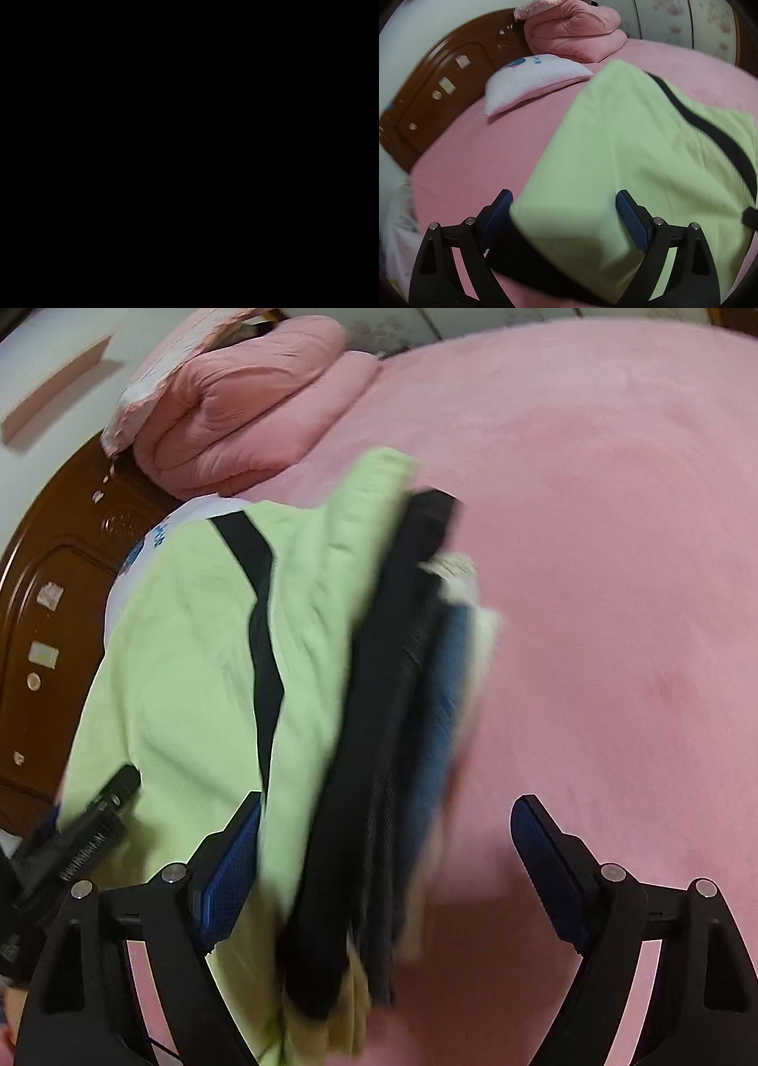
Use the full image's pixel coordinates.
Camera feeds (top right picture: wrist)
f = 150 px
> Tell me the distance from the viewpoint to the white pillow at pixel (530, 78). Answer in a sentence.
The white pillow at pixel (530, 78) has a depth from the camera of 46.6 cm.
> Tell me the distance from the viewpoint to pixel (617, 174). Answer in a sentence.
Pixel (617, 174) has a depth from the camera of 13.5 cm.
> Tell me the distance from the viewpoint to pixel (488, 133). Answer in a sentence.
Pixel (488, 133) has a depth from the camera of 44.4 cm.
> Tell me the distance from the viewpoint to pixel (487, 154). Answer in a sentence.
Pixel (487, 154) has a depth from the camera of 37.0 cm.
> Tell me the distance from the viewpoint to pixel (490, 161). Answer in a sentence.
Pixel (490, 161) has a depth from the camera of 34.6 cm.
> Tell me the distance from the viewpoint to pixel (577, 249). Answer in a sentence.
Pixel (577, 249) has a depth from the camera of 9.0 cm.
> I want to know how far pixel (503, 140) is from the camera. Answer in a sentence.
The camera depth at pixel (503, 140) is 38.5 cm.
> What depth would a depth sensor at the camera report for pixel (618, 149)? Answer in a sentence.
Pixel (618, 149) lies at roughly 14.4 cm from the camera.
